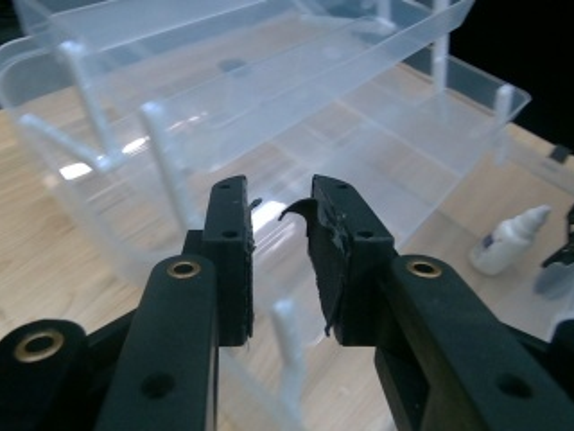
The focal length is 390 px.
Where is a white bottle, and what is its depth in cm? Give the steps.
Location: (508, 241)
Edges: (479, 269), (543, 205)
Size in pixels = √((543 - 479)² + (269 - 205)²) = 91 px
Physical size ≈ 8.0 cm
Depth = focal length × physical size / size in pixels = 390 × 8.0 / 91 = 34.3 cm
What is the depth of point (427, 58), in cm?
33.8
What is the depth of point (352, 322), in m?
0.084
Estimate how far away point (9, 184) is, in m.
0.363
